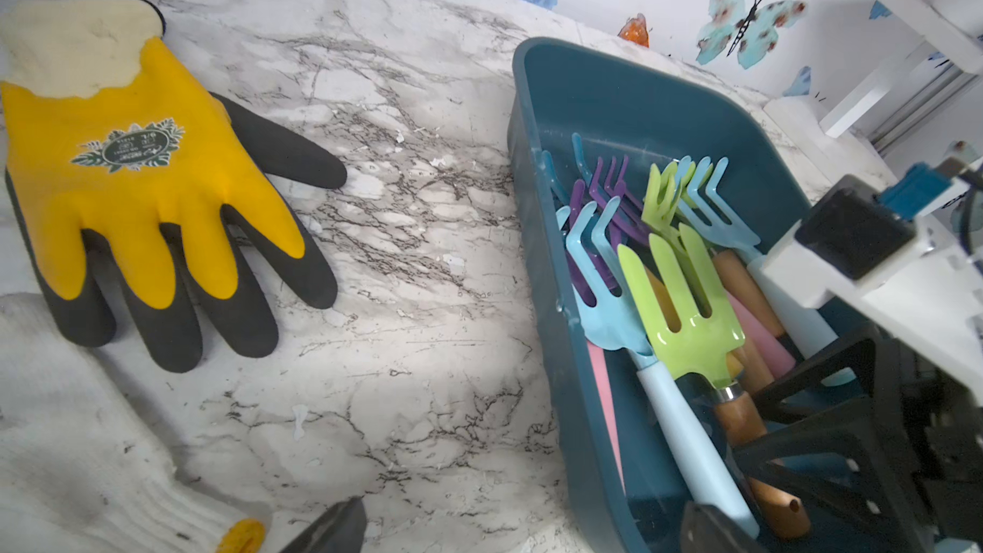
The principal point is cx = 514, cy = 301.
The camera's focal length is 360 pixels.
- Relative to the gripper's fingertips, what are the x, y and z of the gardening glove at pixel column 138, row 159? Camera axes x right, y down, z forward; units centimeters.
= (-19.3, -12.3, 8.6)
